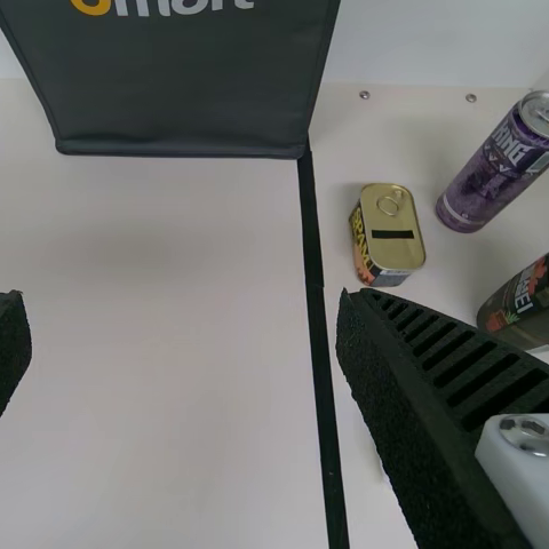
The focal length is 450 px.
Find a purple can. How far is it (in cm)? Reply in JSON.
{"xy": [541, 126], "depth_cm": 37.3}
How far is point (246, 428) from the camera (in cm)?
41.2
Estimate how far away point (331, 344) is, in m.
0.447
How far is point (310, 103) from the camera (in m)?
0.469
